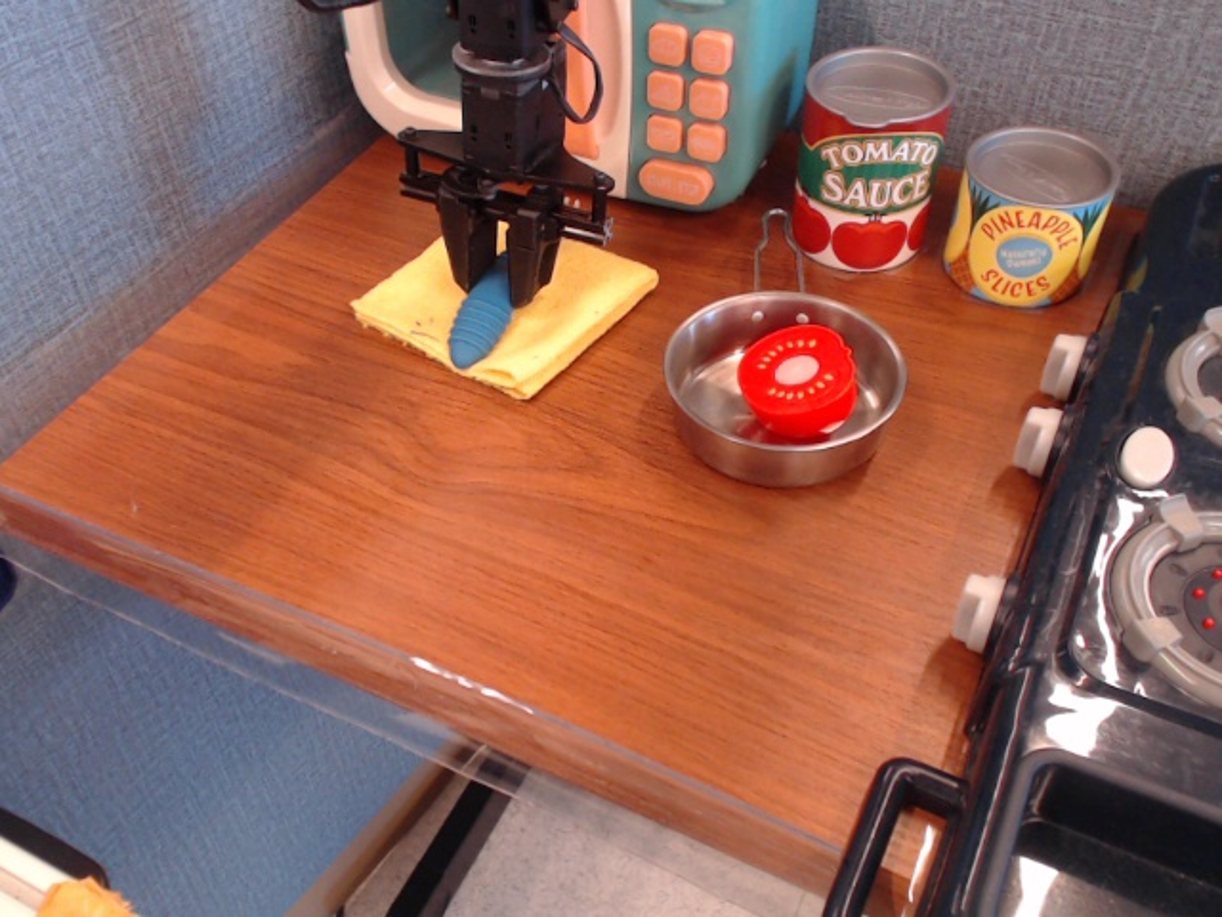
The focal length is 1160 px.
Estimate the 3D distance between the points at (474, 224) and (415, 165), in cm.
3.8
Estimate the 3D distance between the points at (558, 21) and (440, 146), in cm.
7.7
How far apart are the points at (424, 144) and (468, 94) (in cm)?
4.0
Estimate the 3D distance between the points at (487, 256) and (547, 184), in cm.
5.4
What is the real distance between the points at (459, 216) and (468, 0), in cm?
9.4
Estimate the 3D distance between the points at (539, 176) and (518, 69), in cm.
4.6
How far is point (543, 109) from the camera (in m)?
0.49
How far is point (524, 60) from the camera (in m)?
0.46
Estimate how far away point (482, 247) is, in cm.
53.8
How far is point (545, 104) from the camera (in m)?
0.49
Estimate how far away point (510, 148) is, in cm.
48.6
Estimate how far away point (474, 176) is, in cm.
51.9
